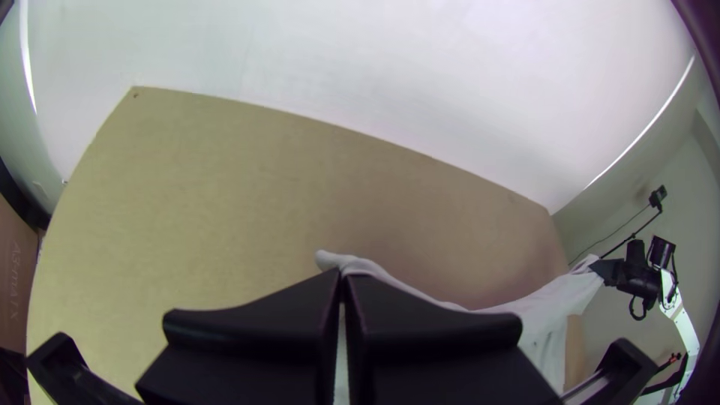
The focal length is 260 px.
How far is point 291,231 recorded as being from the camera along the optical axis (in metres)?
0.302

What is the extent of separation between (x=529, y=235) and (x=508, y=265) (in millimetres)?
195

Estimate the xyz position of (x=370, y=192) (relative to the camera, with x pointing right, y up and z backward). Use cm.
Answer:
(4.0, 2.0, -38.8)

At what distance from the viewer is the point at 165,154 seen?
279 mm

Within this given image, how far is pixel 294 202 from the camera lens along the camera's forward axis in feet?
1.067

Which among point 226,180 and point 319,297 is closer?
point 319,297

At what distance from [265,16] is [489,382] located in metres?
0.417

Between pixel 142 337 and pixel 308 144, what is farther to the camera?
pixel 308 144

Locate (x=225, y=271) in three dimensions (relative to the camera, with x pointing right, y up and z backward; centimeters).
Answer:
(-12.3, -6.9, -24.4)

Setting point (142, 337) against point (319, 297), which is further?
point (142, 337)

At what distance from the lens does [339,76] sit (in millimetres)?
385

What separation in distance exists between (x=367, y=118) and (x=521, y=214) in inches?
19.72

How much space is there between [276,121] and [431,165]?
0.313 metres

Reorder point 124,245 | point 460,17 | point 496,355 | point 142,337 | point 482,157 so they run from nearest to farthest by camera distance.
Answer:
point 496,355
point 142,337
point 124,245
point 460,17
point 482,157

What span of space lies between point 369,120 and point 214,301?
391mm

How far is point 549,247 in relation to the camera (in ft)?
1.928

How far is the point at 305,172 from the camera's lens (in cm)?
35.8

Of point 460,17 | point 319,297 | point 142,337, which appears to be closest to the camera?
point 319,297

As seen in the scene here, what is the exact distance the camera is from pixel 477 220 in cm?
47.6

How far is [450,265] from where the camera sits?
377 mm

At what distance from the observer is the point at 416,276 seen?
1.115 ft

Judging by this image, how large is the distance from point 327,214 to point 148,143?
10.67 inches

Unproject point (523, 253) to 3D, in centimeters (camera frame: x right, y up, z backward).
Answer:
(42.6, -11.4, -49.8)
